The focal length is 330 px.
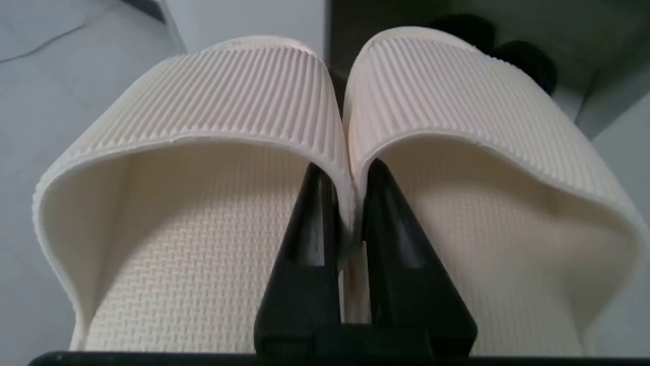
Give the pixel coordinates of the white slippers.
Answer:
(254, 121)

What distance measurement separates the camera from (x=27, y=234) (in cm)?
69.6

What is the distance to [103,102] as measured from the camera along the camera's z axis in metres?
0.881
